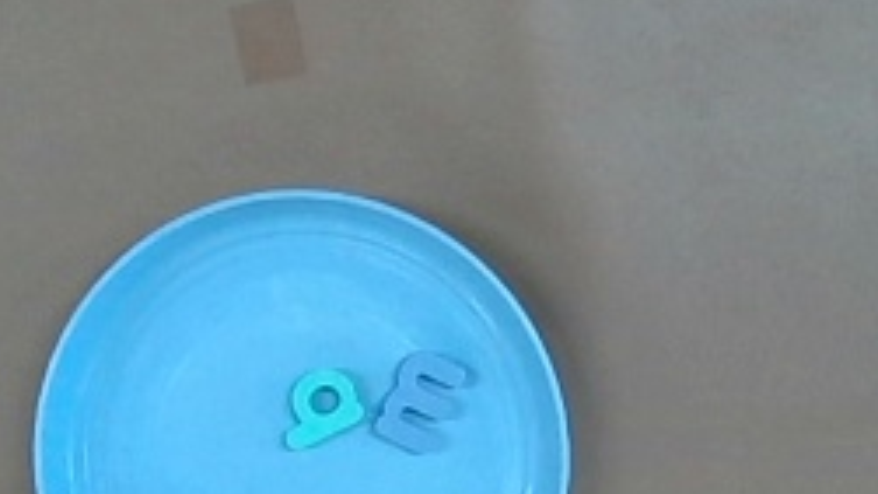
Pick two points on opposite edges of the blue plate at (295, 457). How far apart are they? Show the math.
Real size ≈ 19.7 cm
Edges: (36, 457), (568, 457)
Size in pixels = 568 − 36 = 532 px
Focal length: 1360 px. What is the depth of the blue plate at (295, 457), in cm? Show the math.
Distance = focal length × real size ÷ size in pixels = 1360 × 19.7 ÷ 532 = 50.4 cm
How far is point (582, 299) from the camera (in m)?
0.515
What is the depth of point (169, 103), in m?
0.509
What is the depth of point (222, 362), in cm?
51.5
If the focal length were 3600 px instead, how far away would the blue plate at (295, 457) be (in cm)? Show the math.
Distance = focal length × real size ÷ size in pixels = 3600 × 19.7 ÷ 532 = 133.3 cm
